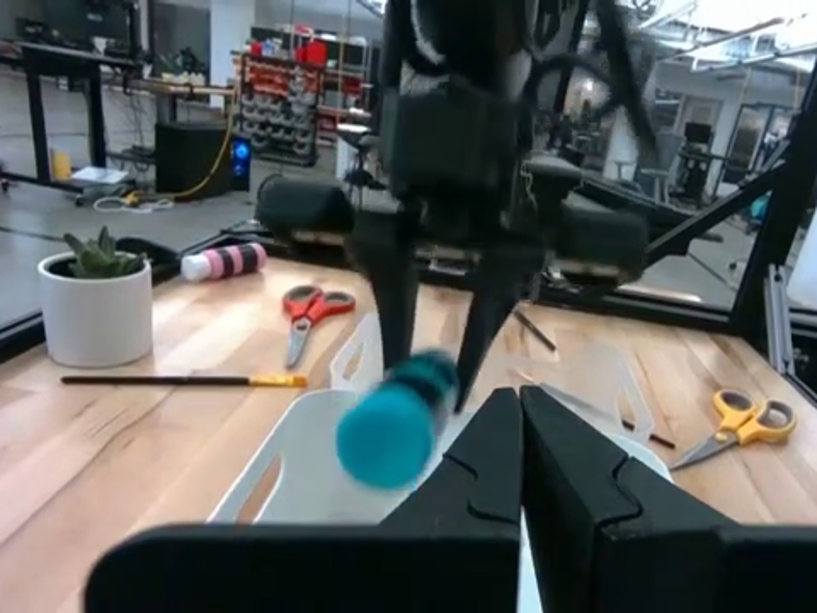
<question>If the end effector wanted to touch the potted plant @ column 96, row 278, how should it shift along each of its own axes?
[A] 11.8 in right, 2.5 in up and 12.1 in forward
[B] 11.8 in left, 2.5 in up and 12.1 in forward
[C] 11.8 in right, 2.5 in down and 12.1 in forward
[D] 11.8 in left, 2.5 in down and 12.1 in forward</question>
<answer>D</answer>
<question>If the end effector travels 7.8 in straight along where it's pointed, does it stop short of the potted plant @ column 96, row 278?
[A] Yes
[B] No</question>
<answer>A</answer>
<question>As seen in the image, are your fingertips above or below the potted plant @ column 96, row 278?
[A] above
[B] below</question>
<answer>B</answer>
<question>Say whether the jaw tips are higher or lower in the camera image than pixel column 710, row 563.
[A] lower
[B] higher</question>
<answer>B</answer>
